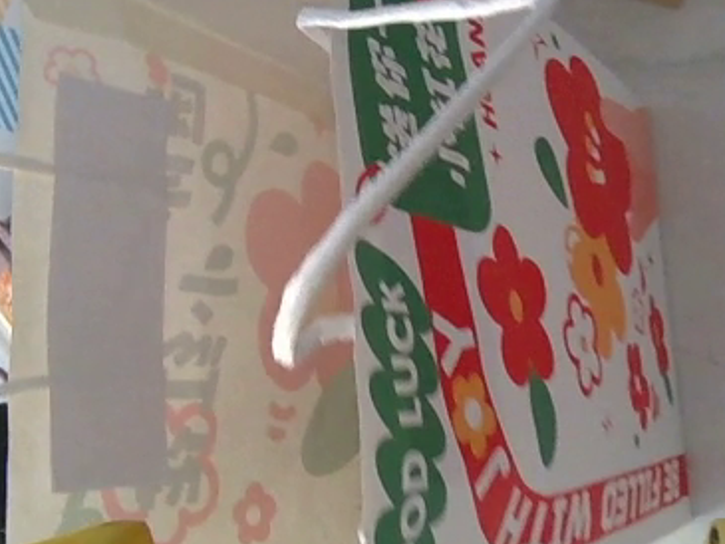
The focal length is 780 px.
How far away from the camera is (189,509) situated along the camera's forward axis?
10.83 inches

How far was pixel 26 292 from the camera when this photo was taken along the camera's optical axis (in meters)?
0.25

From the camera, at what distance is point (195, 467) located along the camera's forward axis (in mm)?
281

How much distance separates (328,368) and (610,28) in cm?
24.4

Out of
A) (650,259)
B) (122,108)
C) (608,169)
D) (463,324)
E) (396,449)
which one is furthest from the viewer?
(650,259)

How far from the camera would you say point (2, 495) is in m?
0.46

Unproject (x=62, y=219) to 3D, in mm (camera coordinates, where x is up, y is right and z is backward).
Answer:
(17, -96, -256)

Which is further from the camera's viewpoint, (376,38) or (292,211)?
(292,211)

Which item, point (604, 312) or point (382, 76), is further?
point (604, 312)

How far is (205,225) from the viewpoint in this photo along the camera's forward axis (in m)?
0.29

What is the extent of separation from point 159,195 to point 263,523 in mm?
127

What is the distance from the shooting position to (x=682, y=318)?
1.225ft

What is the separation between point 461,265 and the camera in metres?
0.20

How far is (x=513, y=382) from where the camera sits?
21.7 centimetres

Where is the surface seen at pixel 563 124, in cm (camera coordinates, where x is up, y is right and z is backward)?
(5.5, 7.5, -28.6)

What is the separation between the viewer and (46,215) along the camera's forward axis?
10.00 inches

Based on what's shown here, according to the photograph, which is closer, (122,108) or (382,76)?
(382,76)

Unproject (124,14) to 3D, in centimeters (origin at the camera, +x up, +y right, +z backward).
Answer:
(8.7, -8.0, -26.9)

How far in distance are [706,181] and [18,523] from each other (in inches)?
12.89

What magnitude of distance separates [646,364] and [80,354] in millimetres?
223

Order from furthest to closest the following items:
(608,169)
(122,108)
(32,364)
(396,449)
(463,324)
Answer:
(608,169), (122,108), (32,364), (463,324), (396,449)

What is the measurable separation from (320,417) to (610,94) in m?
0.19

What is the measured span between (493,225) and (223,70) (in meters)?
0.14
